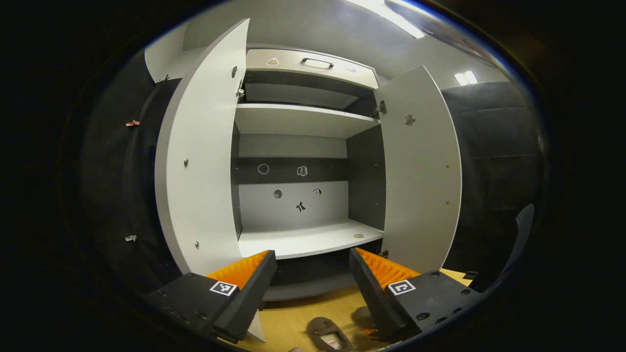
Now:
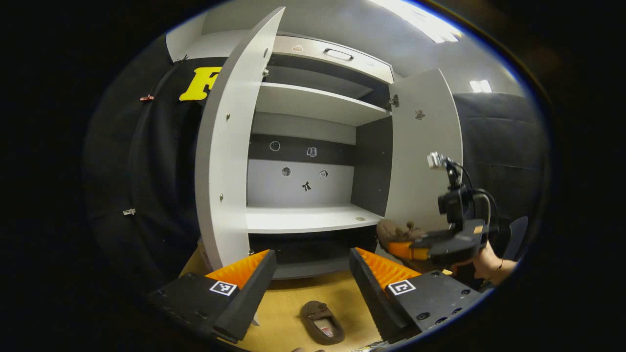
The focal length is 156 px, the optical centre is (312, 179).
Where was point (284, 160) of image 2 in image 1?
[275, 182]
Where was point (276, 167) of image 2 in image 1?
[267, 191]
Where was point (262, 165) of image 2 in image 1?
[253, 190]
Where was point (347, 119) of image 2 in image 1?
[335, 132]
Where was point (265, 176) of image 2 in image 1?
[257, 201]
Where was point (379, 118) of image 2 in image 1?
[368, 128]
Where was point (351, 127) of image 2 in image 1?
[340, 140]
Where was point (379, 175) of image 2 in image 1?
[374, 188]
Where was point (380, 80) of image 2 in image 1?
[364, 87]
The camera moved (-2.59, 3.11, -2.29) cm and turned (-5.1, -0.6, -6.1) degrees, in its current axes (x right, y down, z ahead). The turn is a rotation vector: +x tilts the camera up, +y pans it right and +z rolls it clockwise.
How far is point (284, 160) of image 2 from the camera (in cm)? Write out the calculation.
Same point in image 1: (275, 182)
Lens distortion: small
Without the rotation = (275, 182) rotated by (5.1, 0.6, 6.1) degrees = (277, 164)
Parallax in x = 277 − 284 = -7 px, too small to triangulate
Depth by eye ≈ 64.9 cm
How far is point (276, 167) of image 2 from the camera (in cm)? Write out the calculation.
Same point in image 1: (267, 191)
Lens distortion: small
Without the rotation = (267, 191) rotated by (5.1, 0.6, 6.1) degrees = (269, 172)
Parallax in x = 269 − 276 = -7 px, too small to triangulate
Depth by eye ≈ 64.0 cm
